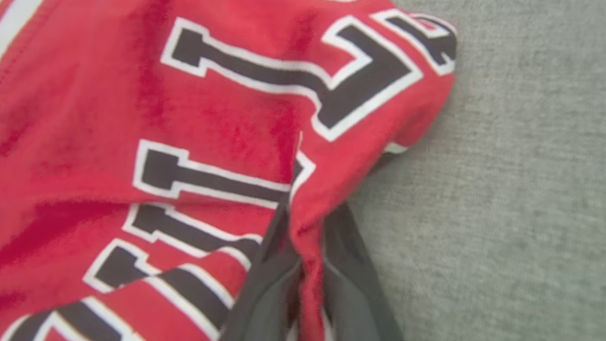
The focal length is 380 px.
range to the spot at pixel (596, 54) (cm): 8.8
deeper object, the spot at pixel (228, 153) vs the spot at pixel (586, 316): spot at pixel (228, 153)
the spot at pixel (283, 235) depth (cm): 8.1
